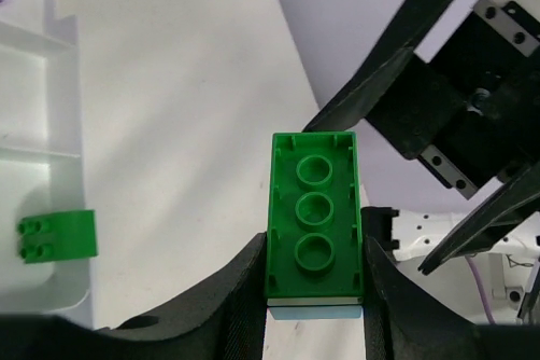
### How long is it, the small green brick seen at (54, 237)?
0.051 meters

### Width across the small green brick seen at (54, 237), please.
0.030 meters

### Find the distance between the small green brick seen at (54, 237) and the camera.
0.270 meters

